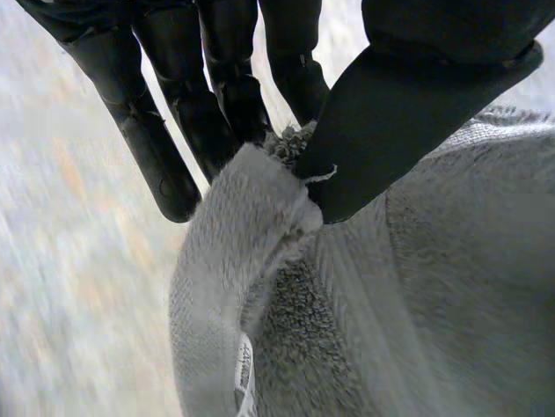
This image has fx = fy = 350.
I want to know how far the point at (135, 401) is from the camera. 50.1 centimeters
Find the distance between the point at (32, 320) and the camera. 50.3 centimeters
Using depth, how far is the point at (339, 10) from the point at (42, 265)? 65.4 centimeters
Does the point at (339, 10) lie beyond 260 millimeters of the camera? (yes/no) yes
